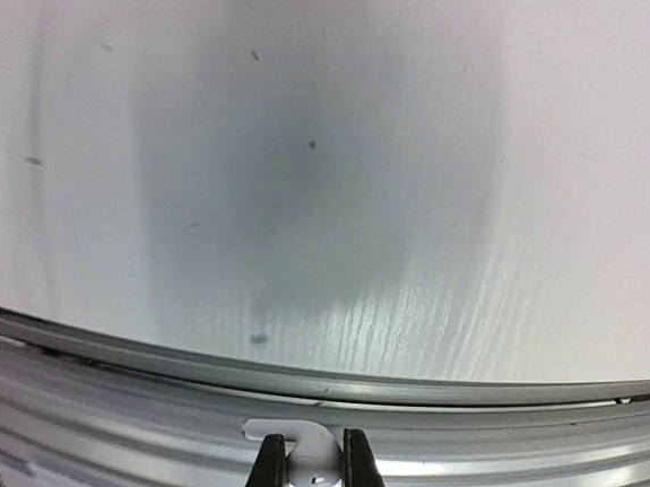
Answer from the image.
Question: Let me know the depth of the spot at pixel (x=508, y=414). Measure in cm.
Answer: Approximately 14.1 cm.

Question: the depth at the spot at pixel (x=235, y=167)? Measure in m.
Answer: Approximately 0.111 m.

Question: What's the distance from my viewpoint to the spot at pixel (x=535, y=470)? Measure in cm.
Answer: Approximately 14.4 cm.

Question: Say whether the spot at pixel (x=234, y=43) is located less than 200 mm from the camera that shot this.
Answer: Yes.

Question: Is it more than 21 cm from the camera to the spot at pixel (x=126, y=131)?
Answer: No.

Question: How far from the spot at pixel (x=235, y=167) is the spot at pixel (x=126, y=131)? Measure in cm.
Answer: Approximately 3.9 cm.

